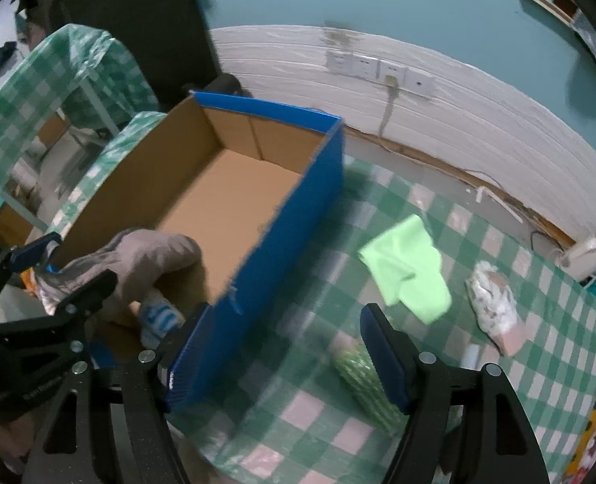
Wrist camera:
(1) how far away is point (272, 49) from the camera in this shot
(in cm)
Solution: 69.1 cm
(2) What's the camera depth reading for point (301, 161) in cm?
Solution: 30.6 cm
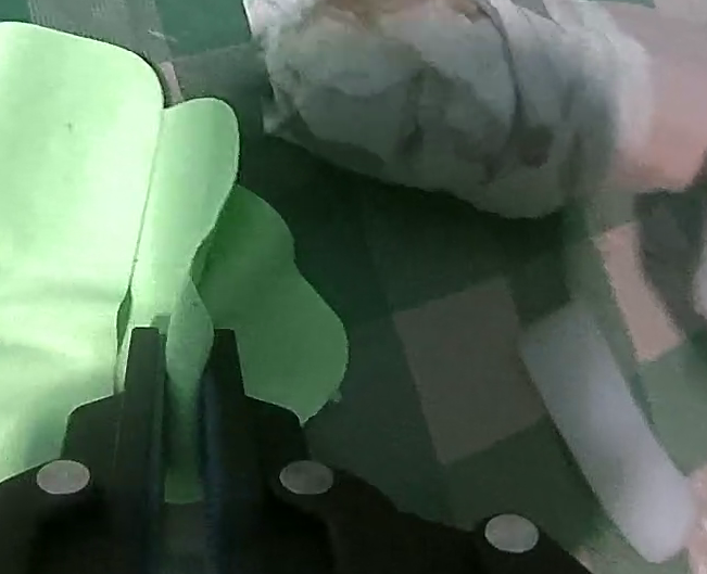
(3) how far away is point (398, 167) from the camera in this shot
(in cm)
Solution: 12.9 cm
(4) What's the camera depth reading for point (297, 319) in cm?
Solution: 14.0 cm
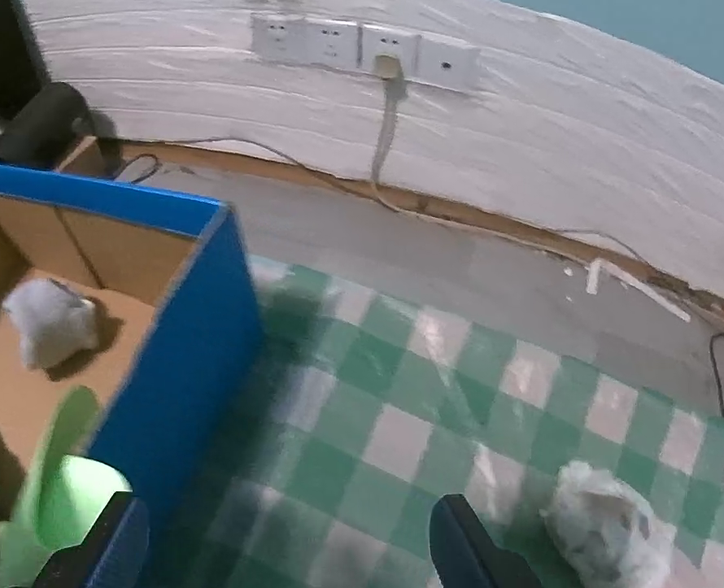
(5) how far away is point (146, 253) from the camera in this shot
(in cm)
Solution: 25.8 cm
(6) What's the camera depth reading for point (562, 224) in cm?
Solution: 83.9 cm
